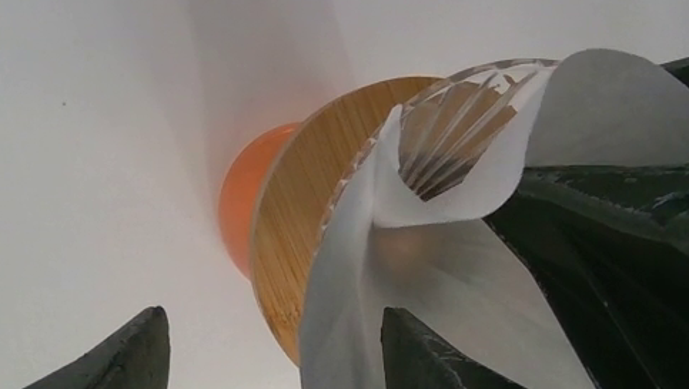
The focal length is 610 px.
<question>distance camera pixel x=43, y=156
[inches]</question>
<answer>10.9 in.</answer>
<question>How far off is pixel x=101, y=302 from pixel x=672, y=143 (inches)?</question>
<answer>9.9 in.</answer>
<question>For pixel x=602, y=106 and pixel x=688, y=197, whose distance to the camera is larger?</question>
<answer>Pixel x=602, y=106.</answer>
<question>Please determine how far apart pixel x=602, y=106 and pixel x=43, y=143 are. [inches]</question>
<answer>9.5 in.</answer>
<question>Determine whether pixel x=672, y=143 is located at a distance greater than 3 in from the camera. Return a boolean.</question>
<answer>True</answer>
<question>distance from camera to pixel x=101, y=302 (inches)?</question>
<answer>11.4 in.</answer>
